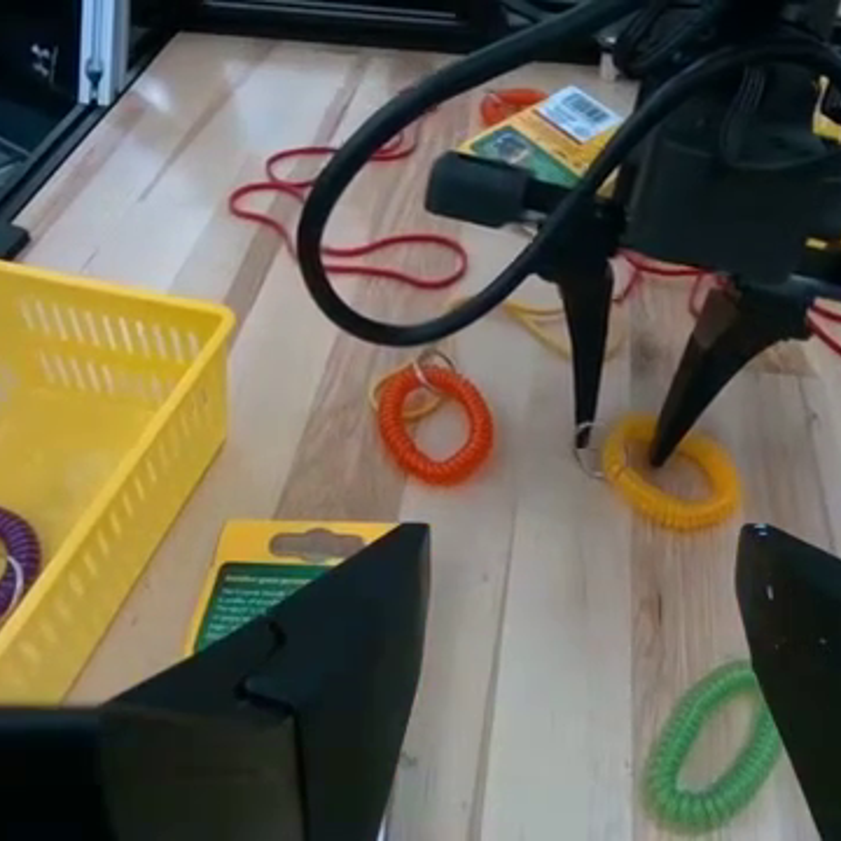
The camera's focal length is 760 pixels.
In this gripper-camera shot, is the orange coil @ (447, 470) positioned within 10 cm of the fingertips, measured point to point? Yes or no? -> No
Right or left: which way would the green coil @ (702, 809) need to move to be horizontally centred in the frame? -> Left
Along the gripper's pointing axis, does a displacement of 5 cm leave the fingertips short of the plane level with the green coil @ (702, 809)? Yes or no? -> Yes
